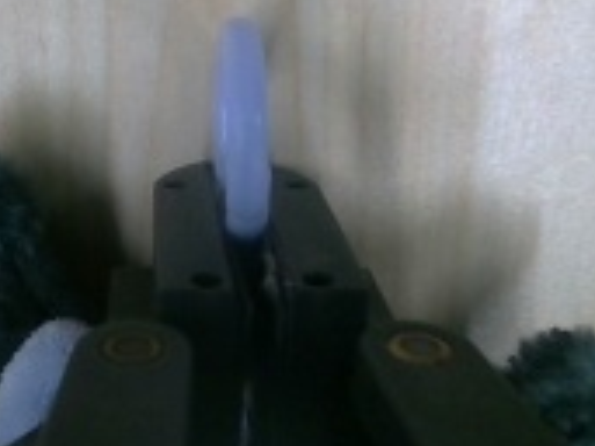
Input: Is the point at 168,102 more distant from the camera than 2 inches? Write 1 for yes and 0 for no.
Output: 1
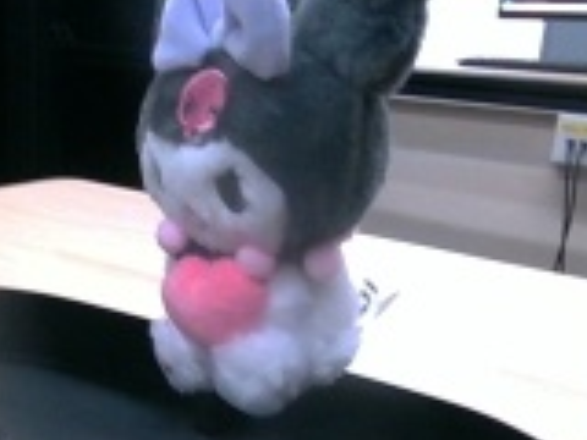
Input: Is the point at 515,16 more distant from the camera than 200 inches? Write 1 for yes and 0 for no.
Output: 0
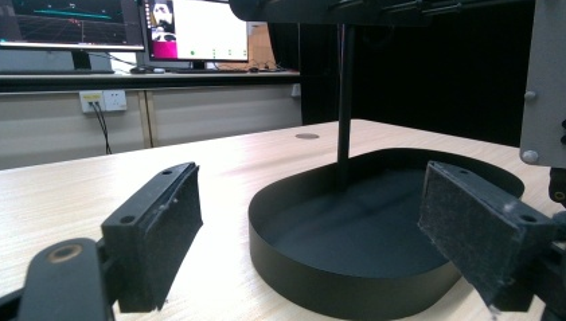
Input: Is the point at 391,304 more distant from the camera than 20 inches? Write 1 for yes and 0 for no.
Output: 0
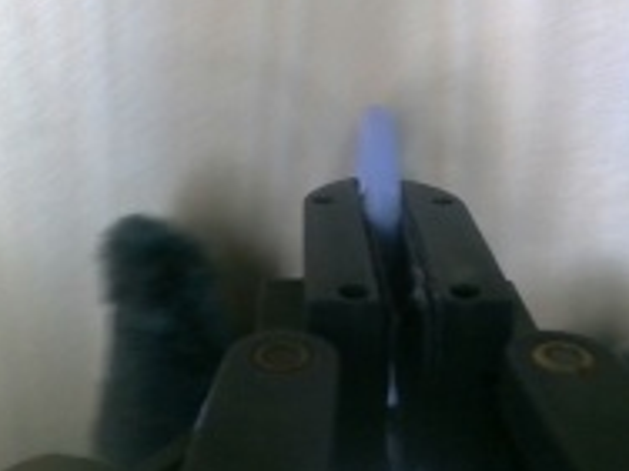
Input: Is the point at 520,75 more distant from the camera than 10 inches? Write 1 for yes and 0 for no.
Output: 0
